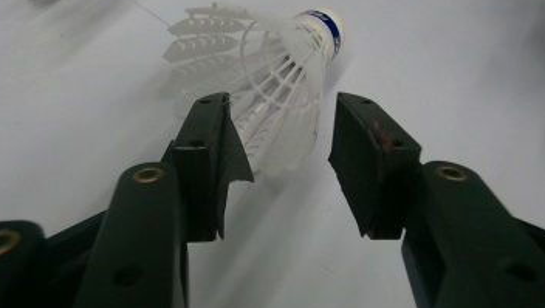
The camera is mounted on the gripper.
What is the depth value of the spot at (144, 208) in mm? Leave out the unit.
Answer:
69
What is the depth value of the spot at (124, 180) in mm? Leave out the unit.
Answer:
76
What is the depth value of the spot at (350, 150) in mm? Leave out the unit.
Answer:
102
What is the depth value of the spot at (143, 243) in mm? Leave out the unit.
Answer:
60
What is the depth value of the spot at (130, 180) in mm? Leave out the unit.
Answer:
76
What is the depth value of the spot at (417, 177) in mm? Leave out the unit.
Answer:
83
Tell me if the spot at (149, 209) is nearer to the camera than 100 millimeters.
Answer:
Yes.
